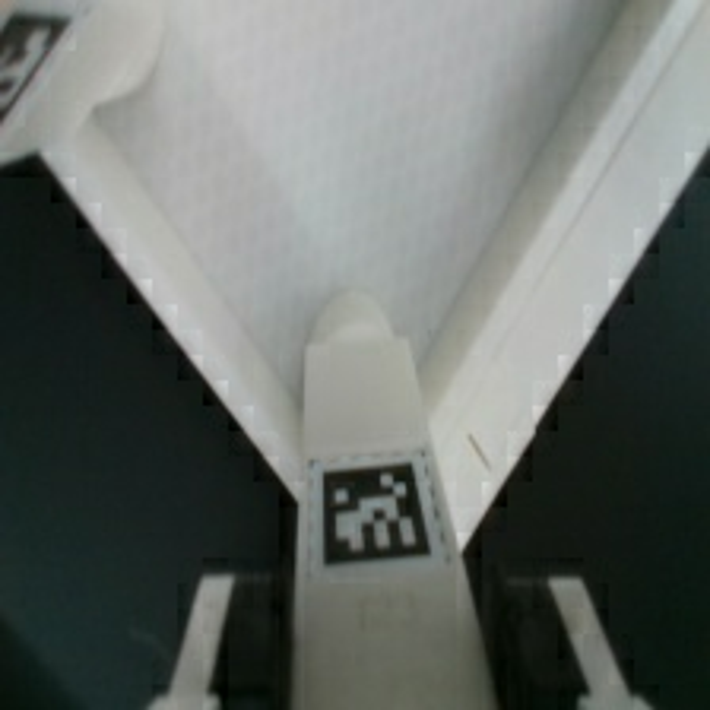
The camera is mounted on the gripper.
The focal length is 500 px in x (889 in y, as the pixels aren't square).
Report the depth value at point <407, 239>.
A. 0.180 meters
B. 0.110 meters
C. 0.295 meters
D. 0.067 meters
A
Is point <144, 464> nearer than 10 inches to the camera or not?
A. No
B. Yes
B
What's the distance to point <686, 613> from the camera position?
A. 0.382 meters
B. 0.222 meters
B
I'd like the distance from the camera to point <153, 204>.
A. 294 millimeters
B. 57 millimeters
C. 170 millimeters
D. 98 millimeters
C
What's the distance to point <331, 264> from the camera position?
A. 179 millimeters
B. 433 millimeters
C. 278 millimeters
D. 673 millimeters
A
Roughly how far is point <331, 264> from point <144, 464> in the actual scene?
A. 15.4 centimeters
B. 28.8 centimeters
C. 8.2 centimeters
C
